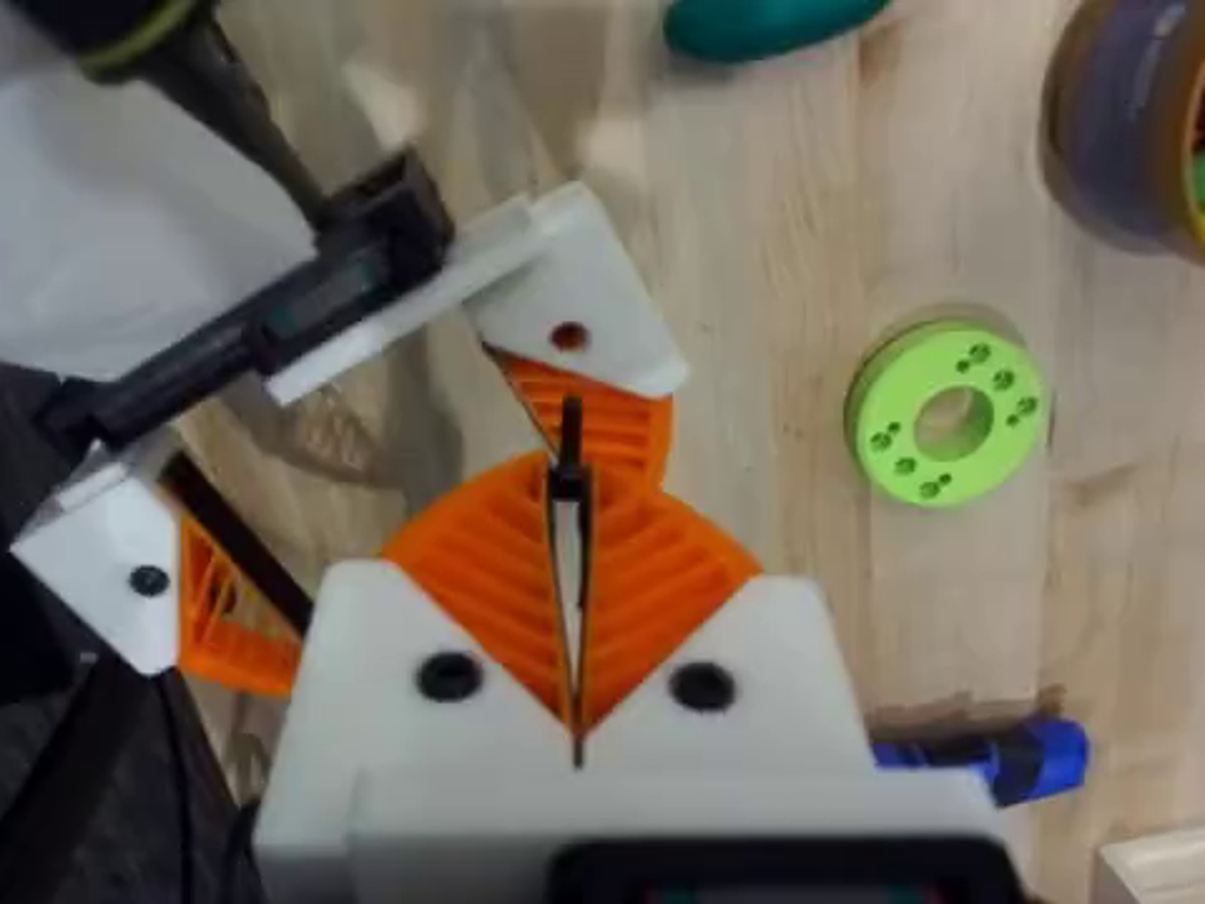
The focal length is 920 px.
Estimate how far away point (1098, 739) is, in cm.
53.5
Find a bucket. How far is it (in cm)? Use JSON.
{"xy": [1130, 66], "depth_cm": 32.5}
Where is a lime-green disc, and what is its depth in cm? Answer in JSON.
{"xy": [947, 413], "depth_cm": 43.8}
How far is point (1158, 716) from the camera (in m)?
0.532
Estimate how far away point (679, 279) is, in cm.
40.4
